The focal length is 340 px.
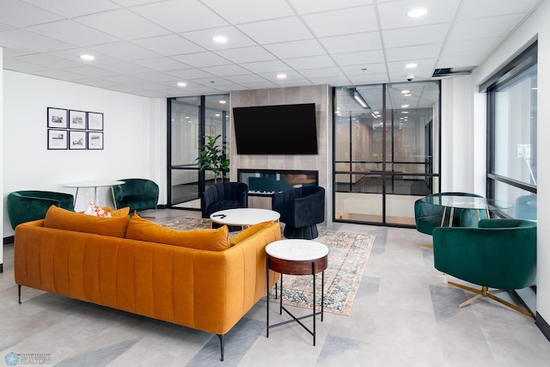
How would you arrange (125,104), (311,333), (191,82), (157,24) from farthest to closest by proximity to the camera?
(125,104)
(191,82)
(157,24)
(311,333)

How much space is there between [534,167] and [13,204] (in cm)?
687

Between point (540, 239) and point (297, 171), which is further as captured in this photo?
point (297, 171)

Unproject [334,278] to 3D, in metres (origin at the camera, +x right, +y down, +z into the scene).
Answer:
(0.69, 1.10, 3.98)

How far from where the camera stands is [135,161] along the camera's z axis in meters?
7.98

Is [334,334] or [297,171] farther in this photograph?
[297,171]

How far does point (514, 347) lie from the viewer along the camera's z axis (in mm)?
2598

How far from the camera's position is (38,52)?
449 cm

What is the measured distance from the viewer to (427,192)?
21.9ft

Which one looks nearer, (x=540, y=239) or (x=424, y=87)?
(x=540, y=239)

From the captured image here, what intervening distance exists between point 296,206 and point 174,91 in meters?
3.94

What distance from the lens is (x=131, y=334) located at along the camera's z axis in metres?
2.77

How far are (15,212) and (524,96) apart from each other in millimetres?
6973

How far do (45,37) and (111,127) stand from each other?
11.6 feet

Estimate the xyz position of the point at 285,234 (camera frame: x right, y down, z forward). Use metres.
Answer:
(0.18, 0.87, 5.89)

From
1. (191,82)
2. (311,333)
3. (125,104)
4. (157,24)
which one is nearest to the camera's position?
(311,333)

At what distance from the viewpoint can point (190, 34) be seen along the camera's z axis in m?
3.78

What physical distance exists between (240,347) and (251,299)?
0.36 metres

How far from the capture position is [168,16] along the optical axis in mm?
3301

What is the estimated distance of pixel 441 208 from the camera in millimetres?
5223

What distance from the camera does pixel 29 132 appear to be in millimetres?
5703

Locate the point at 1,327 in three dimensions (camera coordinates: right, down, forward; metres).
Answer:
(-2.30, 1.21, 2.88)

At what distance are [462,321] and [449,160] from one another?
396cm
